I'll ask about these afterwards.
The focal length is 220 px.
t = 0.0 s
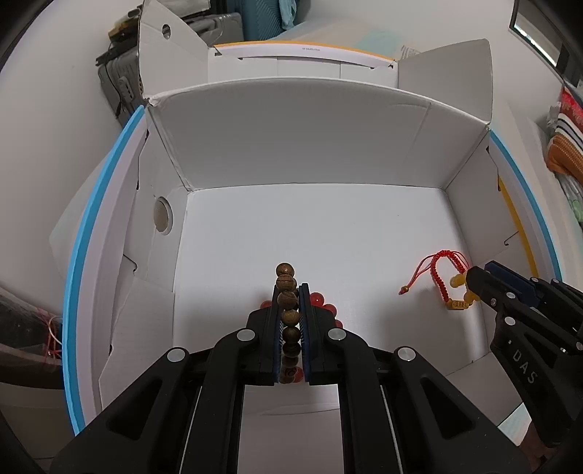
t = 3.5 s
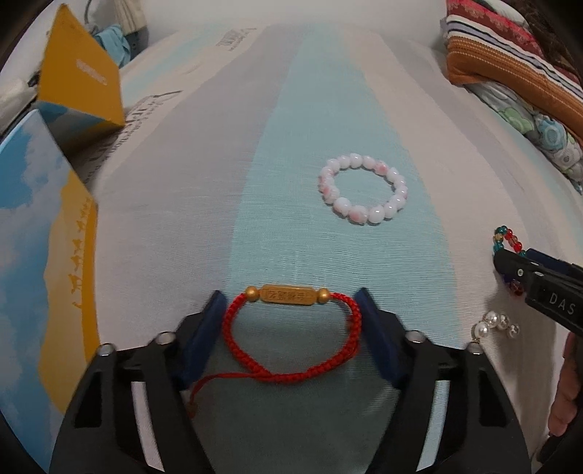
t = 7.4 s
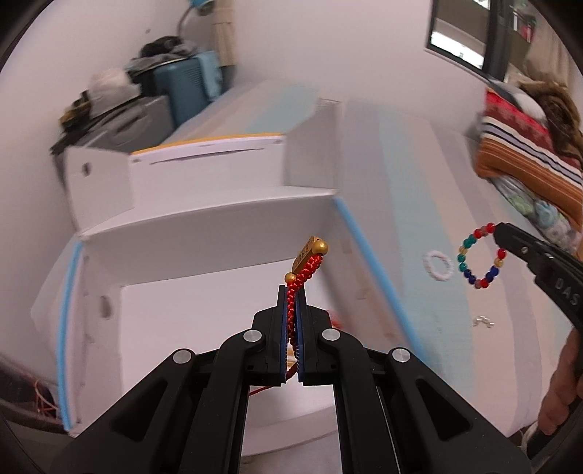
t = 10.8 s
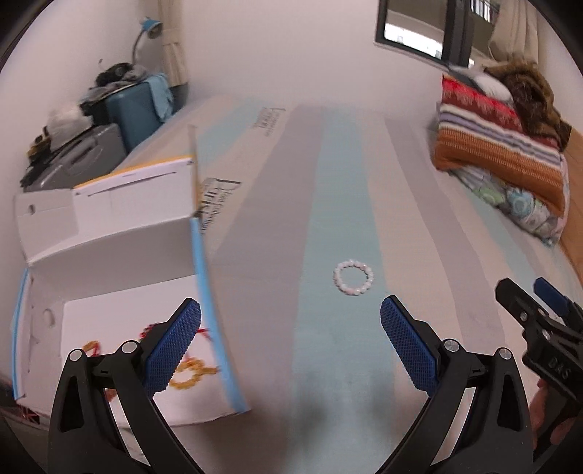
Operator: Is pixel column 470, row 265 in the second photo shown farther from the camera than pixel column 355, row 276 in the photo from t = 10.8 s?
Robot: no
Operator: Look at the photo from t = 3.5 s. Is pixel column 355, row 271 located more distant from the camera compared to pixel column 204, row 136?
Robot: no
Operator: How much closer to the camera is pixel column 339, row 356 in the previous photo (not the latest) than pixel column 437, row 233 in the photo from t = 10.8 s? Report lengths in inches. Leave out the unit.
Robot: 15.7
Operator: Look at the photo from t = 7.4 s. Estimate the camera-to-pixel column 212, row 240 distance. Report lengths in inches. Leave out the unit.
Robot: 10.5
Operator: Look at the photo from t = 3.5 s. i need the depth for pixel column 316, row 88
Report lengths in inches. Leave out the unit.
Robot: 10.7
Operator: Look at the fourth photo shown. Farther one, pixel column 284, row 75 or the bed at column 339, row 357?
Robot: pixel column 284, row 75
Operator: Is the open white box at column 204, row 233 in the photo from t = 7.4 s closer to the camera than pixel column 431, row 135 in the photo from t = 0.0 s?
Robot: no
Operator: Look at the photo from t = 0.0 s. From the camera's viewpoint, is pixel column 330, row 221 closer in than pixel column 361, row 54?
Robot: yes
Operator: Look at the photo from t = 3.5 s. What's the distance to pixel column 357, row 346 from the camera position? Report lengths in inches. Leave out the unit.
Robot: 3.9
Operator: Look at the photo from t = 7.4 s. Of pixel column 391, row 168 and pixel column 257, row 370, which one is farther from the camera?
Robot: pixel column 391, row 168
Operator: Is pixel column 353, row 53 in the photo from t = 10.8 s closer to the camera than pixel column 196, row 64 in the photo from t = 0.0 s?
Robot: no
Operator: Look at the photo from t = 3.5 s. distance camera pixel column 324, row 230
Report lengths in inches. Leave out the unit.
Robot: 5.5
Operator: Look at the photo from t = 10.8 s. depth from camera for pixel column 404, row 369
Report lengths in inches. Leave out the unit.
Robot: 9.9
